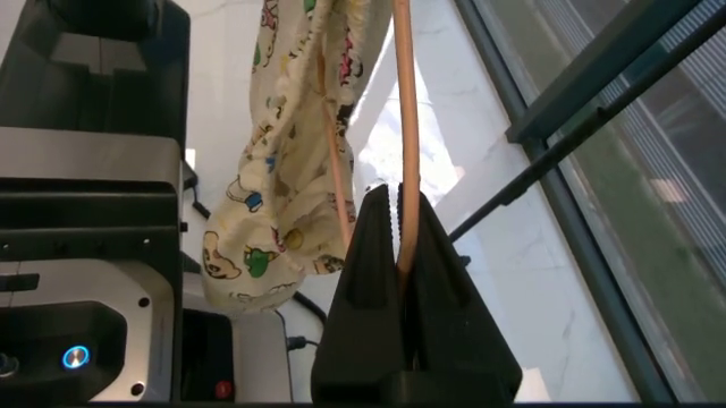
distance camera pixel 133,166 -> approx. 33 centimeters
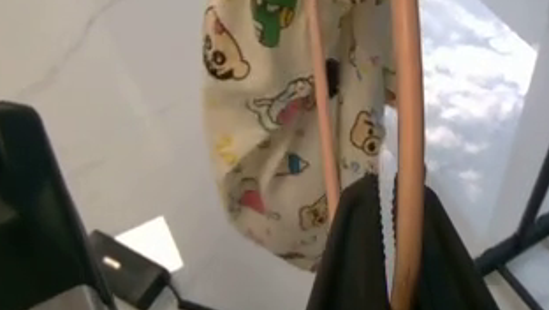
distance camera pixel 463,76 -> approx. 143 centimeters
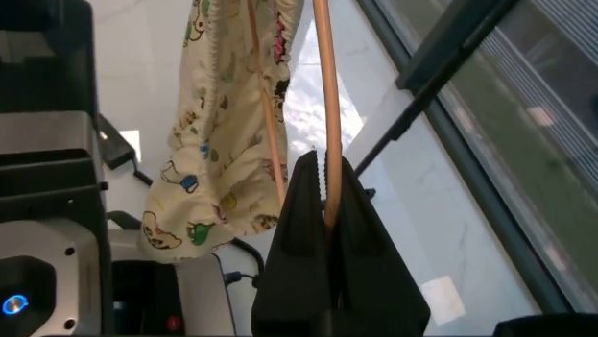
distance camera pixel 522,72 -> approx. 123 centimeters
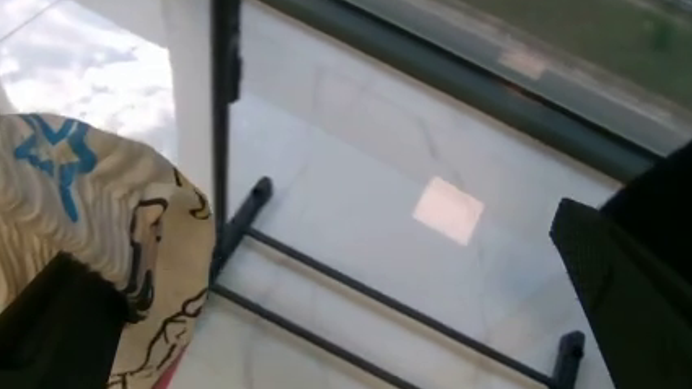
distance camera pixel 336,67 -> approx. 140 centimeters
